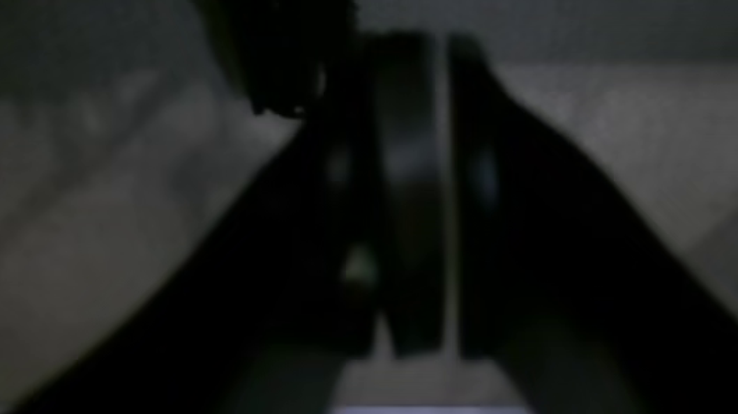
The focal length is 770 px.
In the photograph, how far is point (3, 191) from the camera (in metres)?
0.888

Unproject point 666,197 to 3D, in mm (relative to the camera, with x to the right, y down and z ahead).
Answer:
(336, -11, 836)

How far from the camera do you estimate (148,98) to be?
2.618ft

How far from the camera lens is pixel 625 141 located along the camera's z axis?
0.784 m

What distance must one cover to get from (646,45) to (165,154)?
514 millimetres

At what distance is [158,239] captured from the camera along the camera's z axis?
93.3cm

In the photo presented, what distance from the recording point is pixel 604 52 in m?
0.713

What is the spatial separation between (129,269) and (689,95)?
0.681 m

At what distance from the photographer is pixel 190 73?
776 mm

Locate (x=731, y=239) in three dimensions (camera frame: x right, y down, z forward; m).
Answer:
(0.432, 0.039, 0.879)

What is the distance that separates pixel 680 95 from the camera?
0.744 m

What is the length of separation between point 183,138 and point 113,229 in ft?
0.544

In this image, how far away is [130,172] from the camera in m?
0.865

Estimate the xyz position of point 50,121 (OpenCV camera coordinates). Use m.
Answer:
(-0.326, -0.090, 0.820)

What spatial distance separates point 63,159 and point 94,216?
0.274 ft

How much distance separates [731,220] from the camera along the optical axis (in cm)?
86.2
